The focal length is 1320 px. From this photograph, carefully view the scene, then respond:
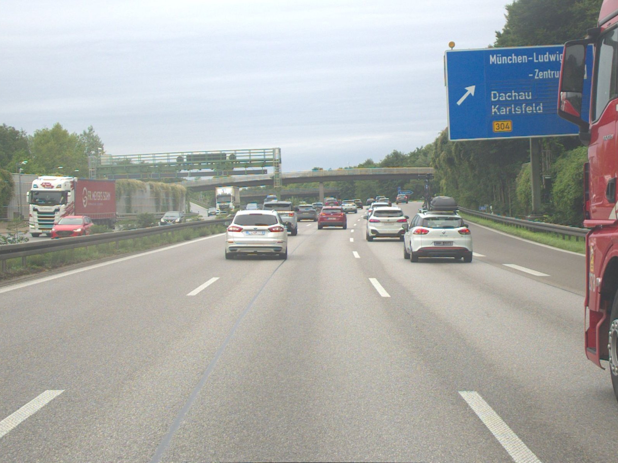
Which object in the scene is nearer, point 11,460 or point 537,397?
point 11,460

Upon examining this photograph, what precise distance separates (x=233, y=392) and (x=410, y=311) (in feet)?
29.3

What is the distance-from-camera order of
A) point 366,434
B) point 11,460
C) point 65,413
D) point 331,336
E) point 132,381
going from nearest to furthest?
point 11,460 < point 366,434 < point 65,413 < point 132,381 < point 331,336

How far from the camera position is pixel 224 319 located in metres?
18.4

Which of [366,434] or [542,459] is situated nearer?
[542,459]

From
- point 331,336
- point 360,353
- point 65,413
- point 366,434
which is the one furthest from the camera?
point 331,336

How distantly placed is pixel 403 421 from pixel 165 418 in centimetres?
175

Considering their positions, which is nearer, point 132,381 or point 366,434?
point 366,434

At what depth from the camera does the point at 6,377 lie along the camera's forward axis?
11994mm

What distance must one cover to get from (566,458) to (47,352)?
23.0 feet

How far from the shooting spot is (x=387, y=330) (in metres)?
16.8

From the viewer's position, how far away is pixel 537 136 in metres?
72.8

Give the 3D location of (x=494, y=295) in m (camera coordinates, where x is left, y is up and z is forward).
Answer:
(-3.34, -1.15, 23.88)

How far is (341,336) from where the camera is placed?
1597cm

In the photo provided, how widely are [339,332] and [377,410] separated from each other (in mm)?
6416

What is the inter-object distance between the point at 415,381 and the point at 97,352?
3.89m

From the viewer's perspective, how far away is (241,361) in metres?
13.4

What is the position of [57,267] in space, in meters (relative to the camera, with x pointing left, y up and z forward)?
(6.06, -0.86, 31.88)

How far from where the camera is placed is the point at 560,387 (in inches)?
457

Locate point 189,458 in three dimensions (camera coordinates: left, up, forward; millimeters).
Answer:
(745, -1410, 8279)

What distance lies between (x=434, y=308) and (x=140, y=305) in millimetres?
4618

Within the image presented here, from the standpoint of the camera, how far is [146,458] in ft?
26.6

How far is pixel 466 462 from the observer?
26.4 ft
